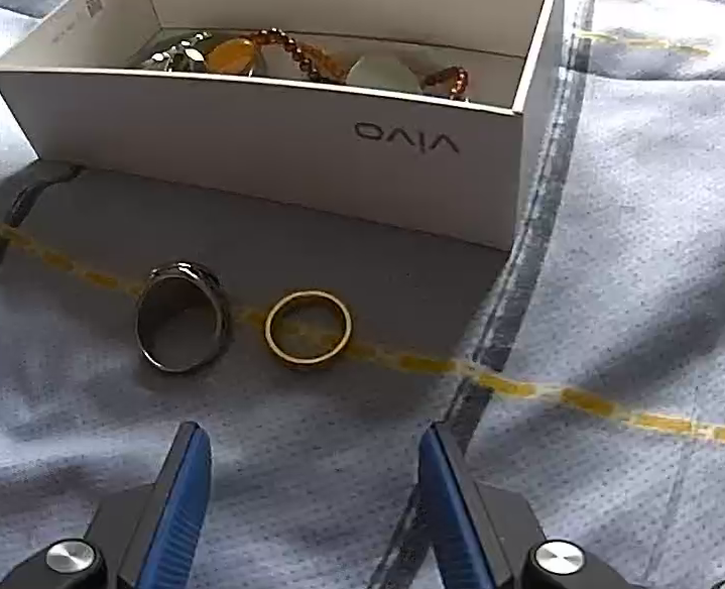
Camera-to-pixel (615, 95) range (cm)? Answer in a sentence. Pixel (615, 95) sits 20.2 cm from the camera.
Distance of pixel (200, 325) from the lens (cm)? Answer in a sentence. Measured from the camera, pixel (200, 325) is 15.8 cm away.
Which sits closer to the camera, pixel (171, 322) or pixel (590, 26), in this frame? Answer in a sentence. Between pixel (171, 322) and pixel (590, 26), the one that comes first in depth is pixel (171, 322).
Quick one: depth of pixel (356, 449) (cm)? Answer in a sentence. The depth at pixel (356, 449) is 13.5 cm.
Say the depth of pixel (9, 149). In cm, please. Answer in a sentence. The distance from the camera to pixel (9, 149) is 21.6 cm.
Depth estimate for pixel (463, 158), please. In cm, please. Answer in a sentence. Relative to the camera, pixel (463, 158) sits at a depth of 14.4 cm.
